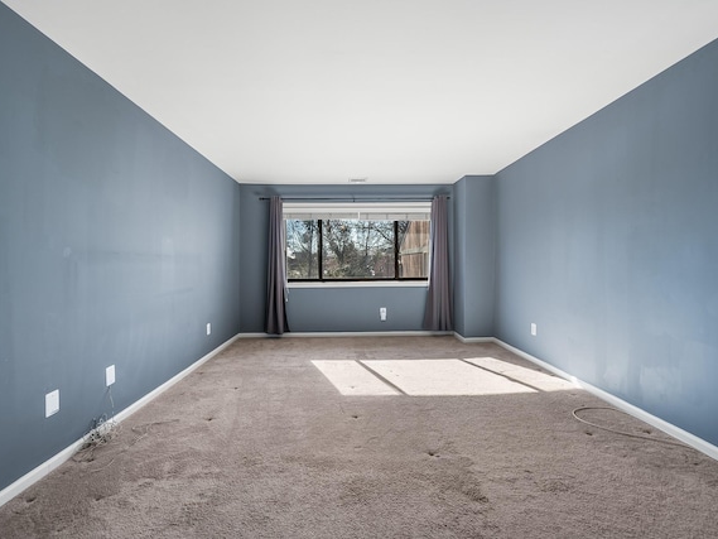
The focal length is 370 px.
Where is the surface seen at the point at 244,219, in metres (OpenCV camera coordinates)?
(-1.66, -0.73, 5.44)

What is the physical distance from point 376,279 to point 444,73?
3.63 metres

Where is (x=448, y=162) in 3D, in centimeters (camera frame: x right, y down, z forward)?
(106, -127, 440)

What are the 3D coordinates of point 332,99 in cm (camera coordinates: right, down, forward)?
(-19, -124, 273)

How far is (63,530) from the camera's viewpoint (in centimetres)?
153

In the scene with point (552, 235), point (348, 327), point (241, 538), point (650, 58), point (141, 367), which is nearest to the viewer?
point (241, 538)

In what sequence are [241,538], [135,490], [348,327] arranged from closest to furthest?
[241,538], [135,490], [348,327]

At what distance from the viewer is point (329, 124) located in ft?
10.5

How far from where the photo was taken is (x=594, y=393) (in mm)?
3013

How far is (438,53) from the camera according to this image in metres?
2.15

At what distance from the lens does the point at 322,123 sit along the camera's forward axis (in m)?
3.18

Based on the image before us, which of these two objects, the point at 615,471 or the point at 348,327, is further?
the point at 348,327

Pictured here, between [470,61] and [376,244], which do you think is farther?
[376,244]

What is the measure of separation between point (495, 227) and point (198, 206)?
369 cm

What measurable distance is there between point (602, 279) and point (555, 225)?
2.72 feet

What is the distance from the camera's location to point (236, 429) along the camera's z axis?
2447 mm

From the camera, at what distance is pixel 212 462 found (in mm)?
2046

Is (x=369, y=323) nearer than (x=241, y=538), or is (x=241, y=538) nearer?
(x=241, y=538)

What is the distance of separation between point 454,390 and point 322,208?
3.31 metres

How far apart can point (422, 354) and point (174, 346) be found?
8.69 ft

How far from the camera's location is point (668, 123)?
2328 millimetres

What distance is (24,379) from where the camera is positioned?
1849 mm

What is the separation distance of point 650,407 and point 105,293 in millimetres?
3685
